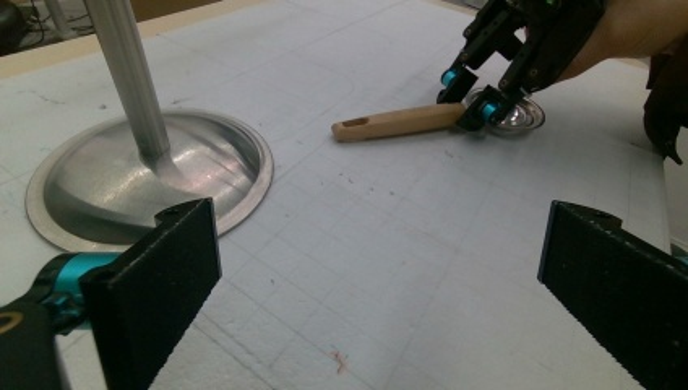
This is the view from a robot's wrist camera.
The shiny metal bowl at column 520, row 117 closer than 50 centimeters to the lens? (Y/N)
Y
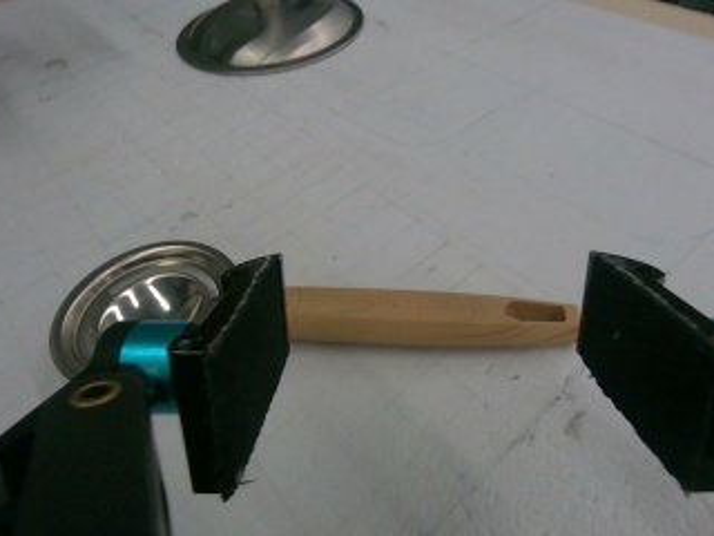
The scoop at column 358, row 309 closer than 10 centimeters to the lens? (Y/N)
N
